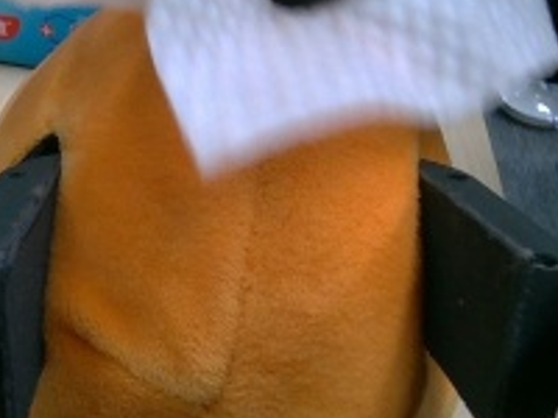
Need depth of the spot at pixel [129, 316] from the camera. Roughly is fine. about 0.08 m
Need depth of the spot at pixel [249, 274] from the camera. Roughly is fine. about 0.08 m
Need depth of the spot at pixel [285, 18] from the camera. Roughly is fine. about 0.09 m
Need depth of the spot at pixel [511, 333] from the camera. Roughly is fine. about 0.08 m
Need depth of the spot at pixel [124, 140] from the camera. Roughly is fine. about 0.08 m
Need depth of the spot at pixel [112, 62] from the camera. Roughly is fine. about 0.09 m
